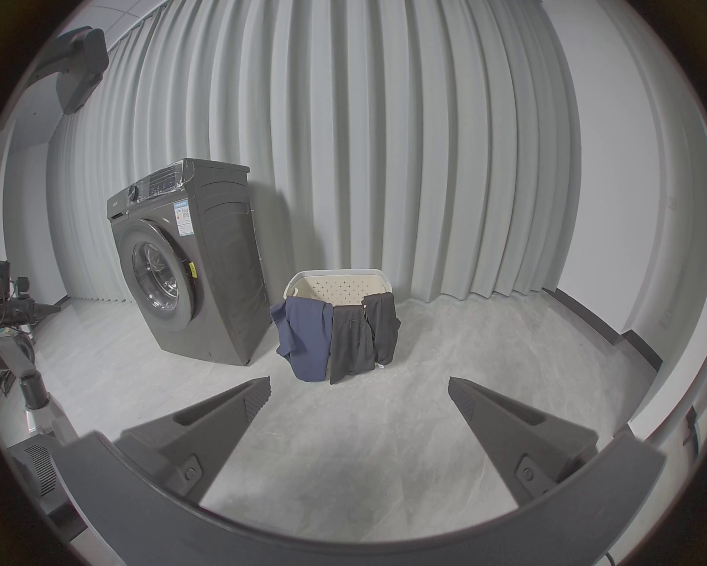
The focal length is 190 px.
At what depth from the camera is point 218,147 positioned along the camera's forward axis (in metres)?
0.782

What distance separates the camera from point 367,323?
0.628 metres

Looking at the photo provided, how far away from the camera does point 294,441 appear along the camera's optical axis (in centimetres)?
49.6

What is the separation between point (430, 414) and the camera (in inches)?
22.35

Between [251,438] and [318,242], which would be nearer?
[251,438]

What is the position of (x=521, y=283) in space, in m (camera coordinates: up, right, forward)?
(-0.003, 1.312, 1.221)

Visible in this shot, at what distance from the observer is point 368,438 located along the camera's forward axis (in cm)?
51.0

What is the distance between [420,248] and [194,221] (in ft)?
3.620

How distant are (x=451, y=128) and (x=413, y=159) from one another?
0.284 m

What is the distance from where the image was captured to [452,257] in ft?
3.777

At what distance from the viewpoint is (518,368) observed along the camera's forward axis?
0.681m

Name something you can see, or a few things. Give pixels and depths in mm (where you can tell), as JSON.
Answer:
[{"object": "dark baseboard", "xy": [599, 324]}, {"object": "basket", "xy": [336, 284], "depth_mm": 868}]

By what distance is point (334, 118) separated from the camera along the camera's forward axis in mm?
758

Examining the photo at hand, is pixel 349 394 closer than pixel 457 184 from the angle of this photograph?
Yes

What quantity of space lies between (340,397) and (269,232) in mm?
921

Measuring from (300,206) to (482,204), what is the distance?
1.019m

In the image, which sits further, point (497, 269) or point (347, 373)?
point (497, 269)

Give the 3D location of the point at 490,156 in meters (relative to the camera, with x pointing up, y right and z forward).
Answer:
(0.731, 0.790, 0.843)
